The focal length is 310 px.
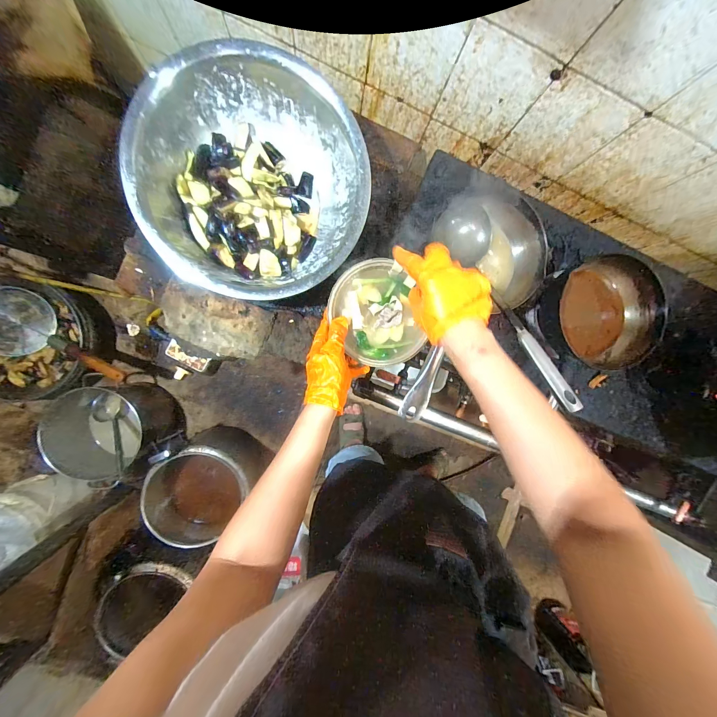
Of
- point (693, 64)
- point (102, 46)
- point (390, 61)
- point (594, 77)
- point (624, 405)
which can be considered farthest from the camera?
point (102, 46)

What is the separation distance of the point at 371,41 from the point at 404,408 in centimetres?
64.2

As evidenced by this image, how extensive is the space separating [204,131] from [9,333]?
1.233 m

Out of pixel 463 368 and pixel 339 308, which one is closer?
pixel 463 368

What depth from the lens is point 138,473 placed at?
4.070ft

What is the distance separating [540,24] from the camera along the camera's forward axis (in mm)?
424

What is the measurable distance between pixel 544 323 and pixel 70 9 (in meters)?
1.197

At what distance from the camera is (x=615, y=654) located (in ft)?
0.715

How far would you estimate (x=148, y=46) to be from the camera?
2.537ft

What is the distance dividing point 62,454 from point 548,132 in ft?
5.689

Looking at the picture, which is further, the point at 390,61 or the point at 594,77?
the point at 390,61

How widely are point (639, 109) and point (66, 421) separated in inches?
70.69

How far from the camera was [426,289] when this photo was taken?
1.230ft

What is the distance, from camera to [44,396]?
1202 mm

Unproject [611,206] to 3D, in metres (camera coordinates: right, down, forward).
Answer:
(0.571, -0.344, 0.699)

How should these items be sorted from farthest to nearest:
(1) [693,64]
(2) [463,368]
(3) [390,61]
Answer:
1. (3) [390,61]
2. (1) [693,64]
3. (2) [463,368]

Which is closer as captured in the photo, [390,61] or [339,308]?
[339,308]

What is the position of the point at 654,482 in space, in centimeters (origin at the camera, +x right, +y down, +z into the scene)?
(79.6, 33.3, 83.3)

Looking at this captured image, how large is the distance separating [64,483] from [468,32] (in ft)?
5.463

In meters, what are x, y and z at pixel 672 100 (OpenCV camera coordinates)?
(0.457, -0.376, 0.451)

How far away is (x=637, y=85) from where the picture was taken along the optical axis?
45.0cm

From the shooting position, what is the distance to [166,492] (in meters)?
1.180

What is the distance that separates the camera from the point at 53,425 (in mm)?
1124
